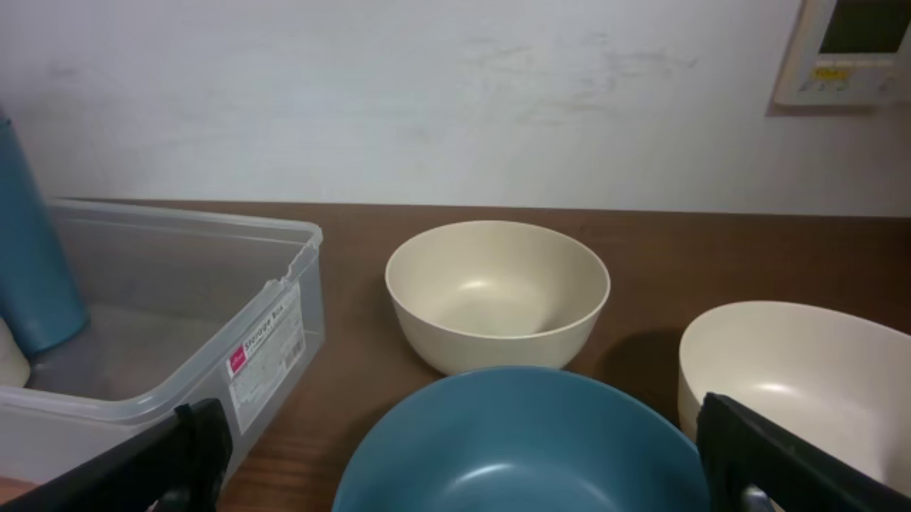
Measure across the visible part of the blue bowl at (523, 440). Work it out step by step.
True size ~ 15.2 cm
Edges: (365, 439), (686, 439)
Size in pixels = 686 - 365 = 321 px
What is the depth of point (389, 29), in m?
0.54
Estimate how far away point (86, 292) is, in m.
0.40
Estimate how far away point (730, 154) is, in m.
0.58
